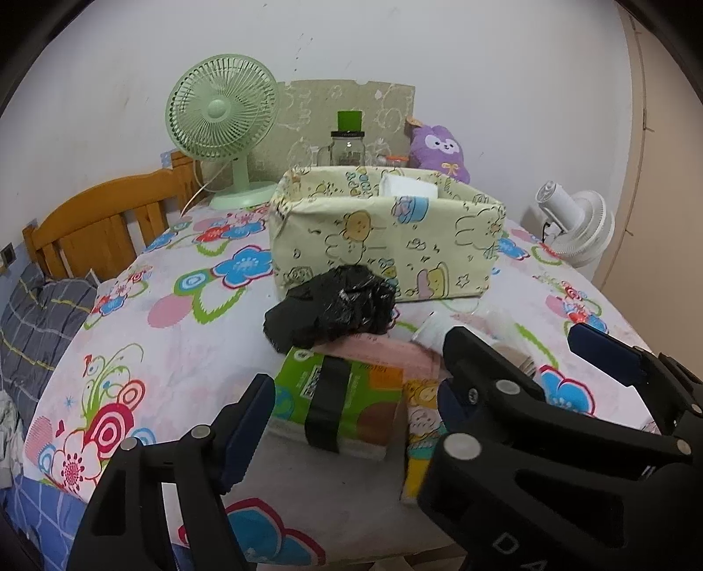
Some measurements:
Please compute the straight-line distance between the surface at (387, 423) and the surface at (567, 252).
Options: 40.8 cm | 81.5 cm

81.5 cm

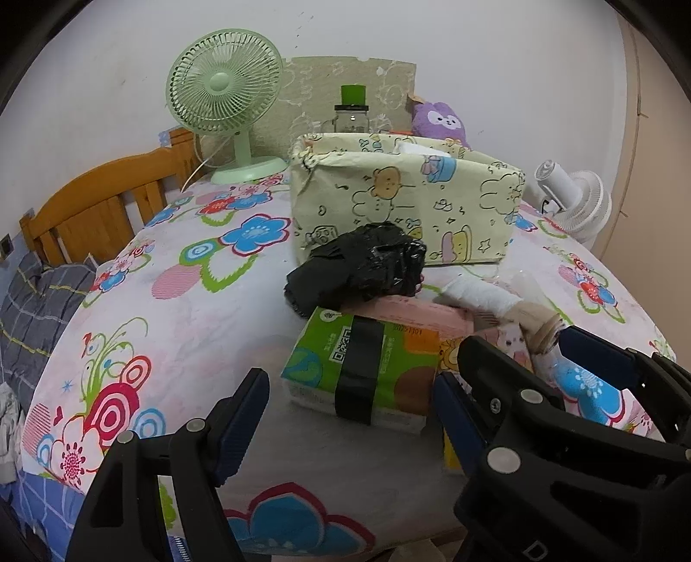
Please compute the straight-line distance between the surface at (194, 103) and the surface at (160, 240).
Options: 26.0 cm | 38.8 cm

26.0 cm

